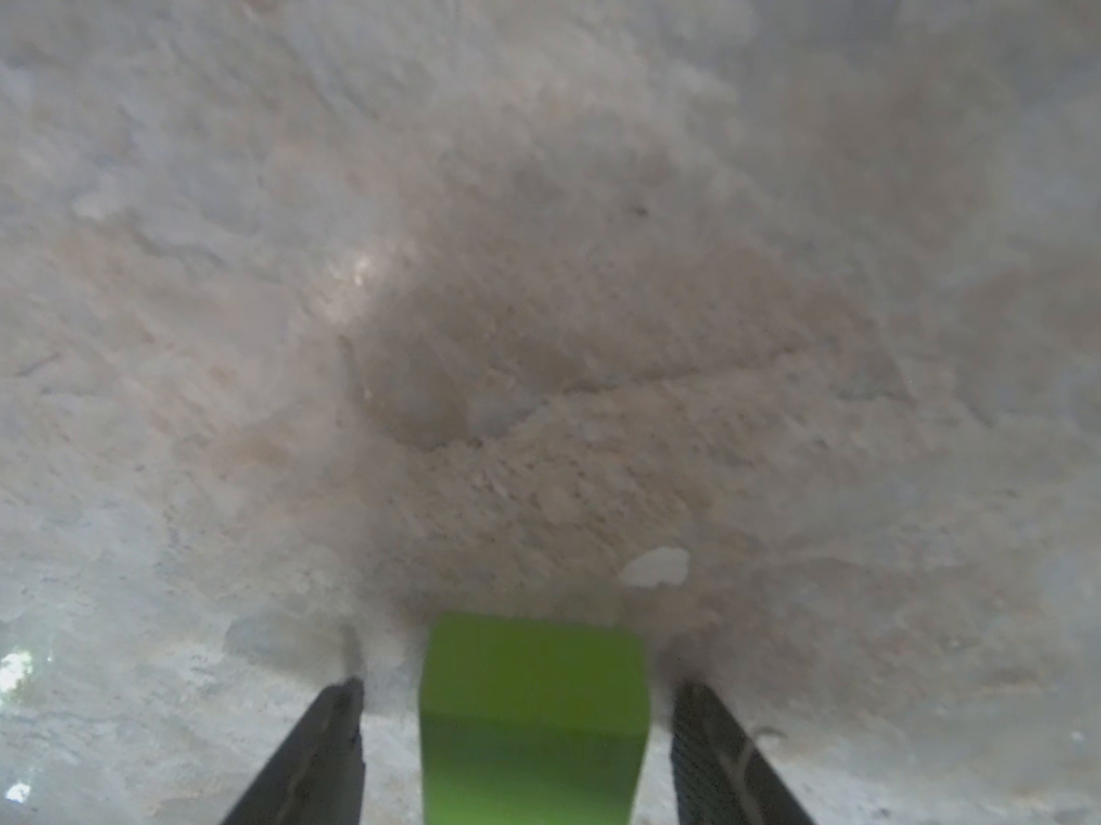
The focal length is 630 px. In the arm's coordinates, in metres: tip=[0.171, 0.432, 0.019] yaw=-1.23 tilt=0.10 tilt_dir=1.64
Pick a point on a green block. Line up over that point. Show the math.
Green block: pixel (536, 703)
Where the gripper would land: (519, 706)
Gap right in the image ~ 0.003 m
Gap up in the image ~ 0.016 m
Image right, in the arm's axes = (cos(yaw), sin(yaw)) = (cos(-1.23), sin(-1.23)) = (0.334, -0.942)
Image up, in the arm's axes = (-sin(yaw), cos(yaw)) = (0.942, 0.334)
Move = gap right * image right + gap up * image up = 0.003 * (0.334, -0.942) + 0.016 * (0.942, 0.334) = (0.016, 0.003) m
Goal = tip + move = (0.171, 0.432) + (0.016, 0.003) = (0.187, 0.435) m
Distance to move = sqrt(0.016**2 + 0.003**2) = 0.016 m
Lined up to begin with (within 0.02 m)? 0.016 < 0.02, so yes
